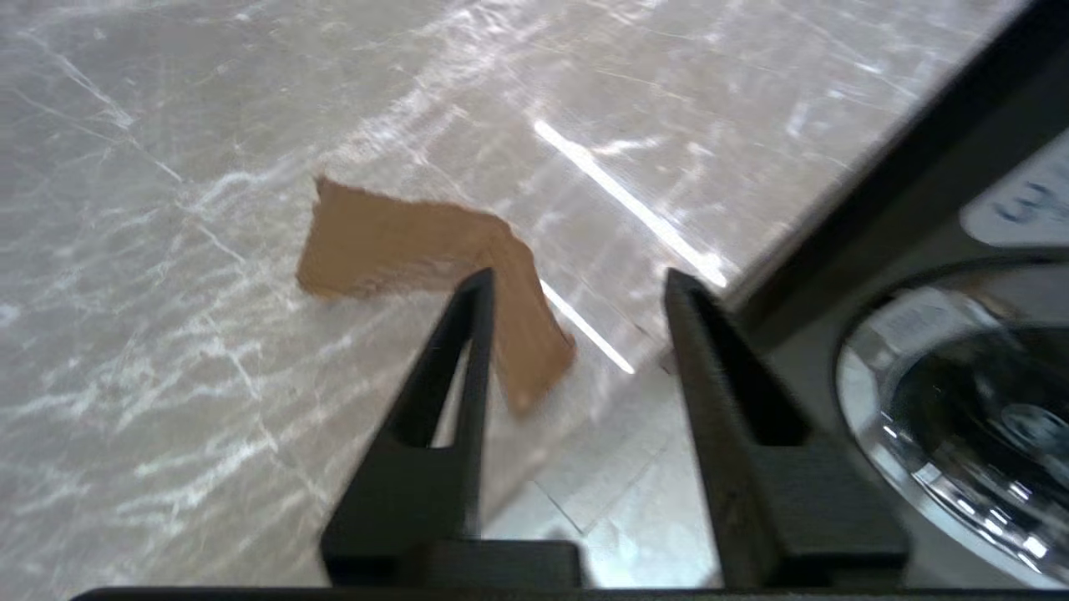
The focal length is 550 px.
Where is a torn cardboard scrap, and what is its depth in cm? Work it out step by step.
Location: (398, 251)
Edge pixels: (317, 204), (574, 354)
Apparent span = √((574 − 317)² + (354 − 204)²) = 298 px
True span ≈ 17.3 cm
Distance from the camera = focal length × true span / apparent span = 550 × 17.3 / 298 = 31.9 cm
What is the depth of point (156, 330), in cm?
27.8
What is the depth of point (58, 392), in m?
0.260
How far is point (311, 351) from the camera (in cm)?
27.8
